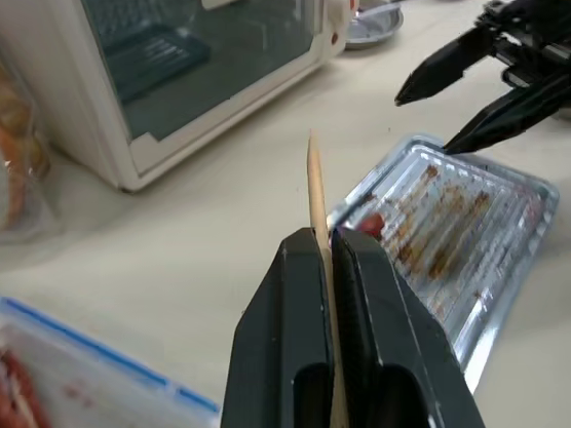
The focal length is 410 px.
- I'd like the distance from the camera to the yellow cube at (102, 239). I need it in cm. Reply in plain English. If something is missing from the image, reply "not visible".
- not visible
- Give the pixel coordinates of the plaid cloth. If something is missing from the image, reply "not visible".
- not visible
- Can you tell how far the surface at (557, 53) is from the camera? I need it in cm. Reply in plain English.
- From where the picture was taken, the surface at (557, 53) is about 22.2 cm away.
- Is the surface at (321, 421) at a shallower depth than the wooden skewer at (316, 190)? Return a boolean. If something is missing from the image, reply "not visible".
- True
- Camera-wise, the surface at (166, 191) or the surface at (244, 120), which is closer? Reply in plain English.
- Between the surface at (244, 120) and the surface at (166, 191), the nearer to the camera turns out to be the surface at (166, 191).
